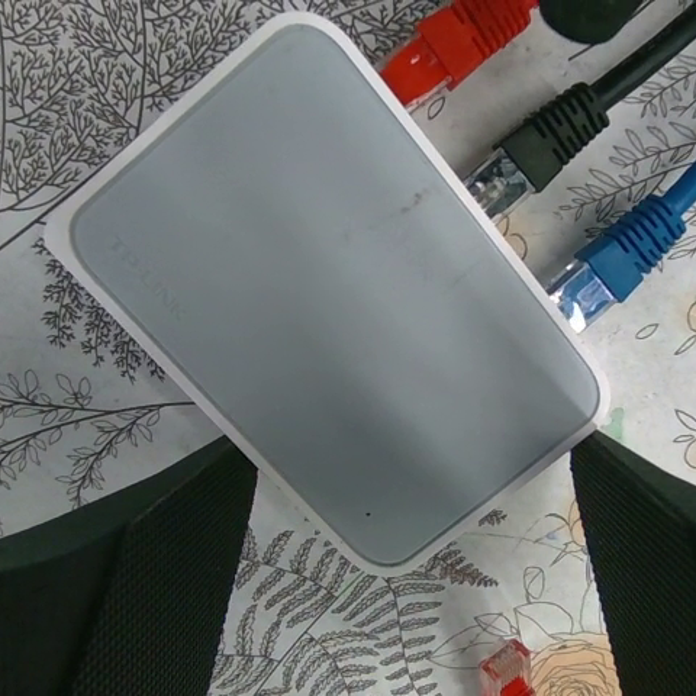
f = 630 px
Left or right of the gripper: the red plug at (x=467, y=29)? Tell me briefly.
I'd say right.
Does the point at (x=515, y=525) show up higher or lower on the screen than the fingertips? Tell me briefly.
The point at (x=515, y=525) is lower in the picture.
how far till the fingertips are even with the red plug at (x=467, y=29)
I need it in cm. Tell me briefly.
Roughly 4.6 centimetres.
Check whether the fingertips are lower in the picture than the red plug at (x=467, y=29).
Yes.
